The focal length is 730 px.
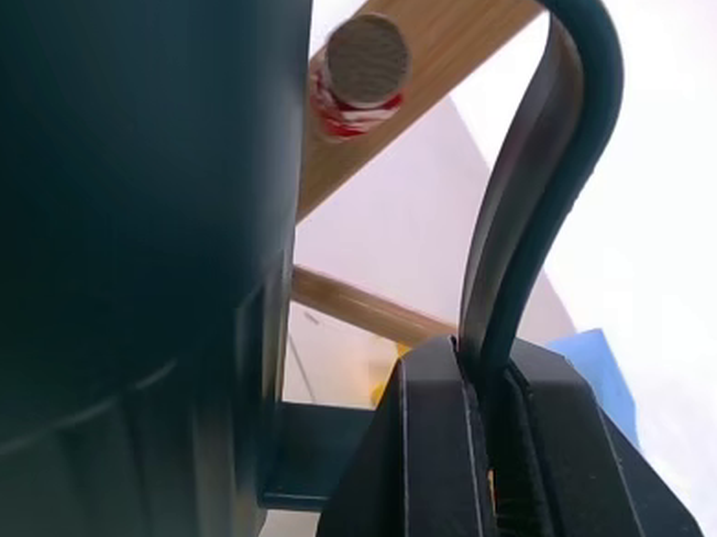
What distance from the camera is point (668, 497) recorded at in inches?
2.65

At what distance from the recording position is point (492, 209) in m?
0.076

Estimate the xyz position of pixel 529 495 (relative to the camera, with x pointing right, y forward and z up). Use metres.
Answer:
(0.017, 0.071, -0.023)

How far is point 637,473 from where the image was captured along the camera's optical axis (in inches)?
2.52

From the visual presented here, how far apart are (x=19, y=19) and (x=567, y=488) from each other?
5.6 cm

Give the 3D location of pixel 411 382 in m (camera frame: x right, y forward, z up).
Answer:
(0.005, 0.072, -0.011)

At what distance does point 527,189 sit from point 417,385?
0.022 m

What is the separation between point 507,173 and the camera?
0.240 ft

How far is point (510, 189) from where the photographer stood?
71 millimetres

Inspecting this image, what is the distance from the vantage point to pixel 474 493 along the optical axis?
6.1 centimetres

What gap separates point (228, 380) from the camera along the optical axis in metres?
0.077

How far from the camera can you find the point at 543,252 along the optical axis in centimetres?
6.9

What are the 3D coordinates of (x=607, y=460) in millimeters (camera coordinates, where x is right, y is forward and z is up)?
(22, 63, -17)

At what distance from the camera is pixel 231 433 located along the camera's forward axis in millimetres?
82
